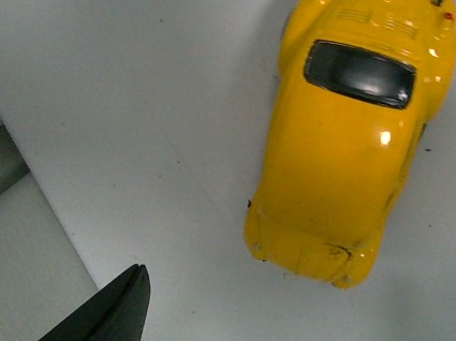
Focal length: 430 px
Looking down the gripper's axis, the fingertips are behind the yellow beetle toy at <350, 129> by 18 mm.
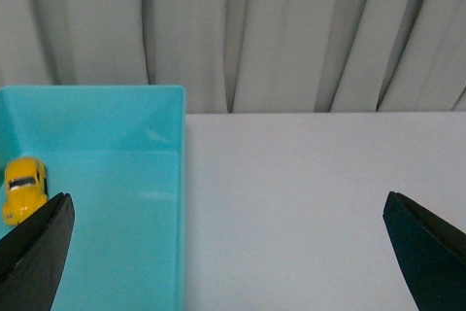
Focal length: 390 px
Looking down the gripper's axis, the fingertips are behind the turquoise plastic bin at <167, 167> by 334 mm.
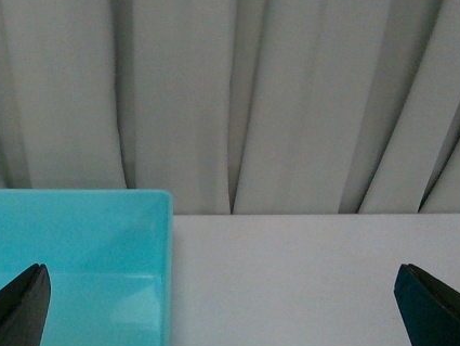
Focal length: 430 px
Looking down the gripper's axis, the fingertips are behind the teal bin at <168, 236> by 199 mm.
